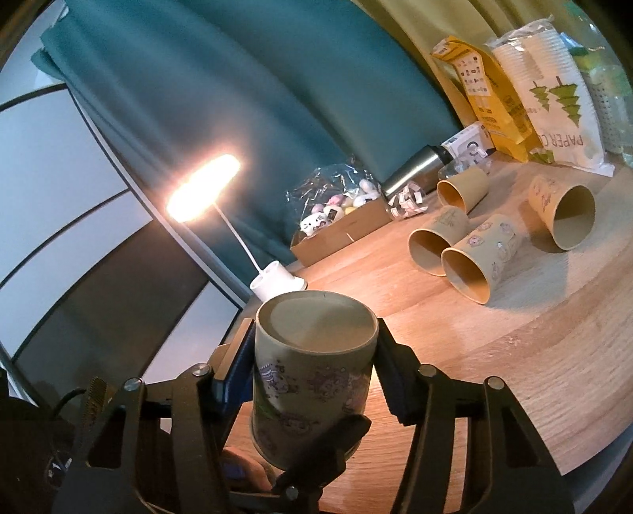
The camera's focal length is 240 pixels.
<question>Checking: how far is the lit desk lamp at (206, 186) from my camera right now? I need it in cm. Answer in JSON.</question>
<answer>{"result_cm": 41.6}</answer>
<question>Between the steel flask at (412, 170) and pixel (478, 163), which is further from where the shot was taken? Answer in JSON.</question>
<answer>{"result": "steel flask at (412, 170)"}</answer>
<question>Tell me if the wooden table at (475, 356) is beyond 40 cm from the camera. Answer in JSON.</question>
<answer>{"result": false}</answer>
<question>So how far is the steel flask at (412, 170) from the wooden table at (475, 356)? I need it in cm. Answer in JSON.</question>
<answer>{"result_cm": 44.5}</answer>
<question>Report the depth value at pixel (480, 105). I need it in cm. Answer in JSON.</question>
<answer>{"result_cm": 34.4}</answer>
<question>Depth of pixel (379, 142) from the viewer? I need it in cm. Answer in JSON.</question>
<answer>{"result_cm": 54.1}</answer>
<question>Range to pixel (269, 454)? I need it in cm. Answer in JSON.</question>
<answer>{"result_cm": 9.8}</answer>
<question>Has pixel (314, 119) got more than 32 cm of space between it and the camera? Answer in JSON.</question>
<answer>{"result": true}</answer>
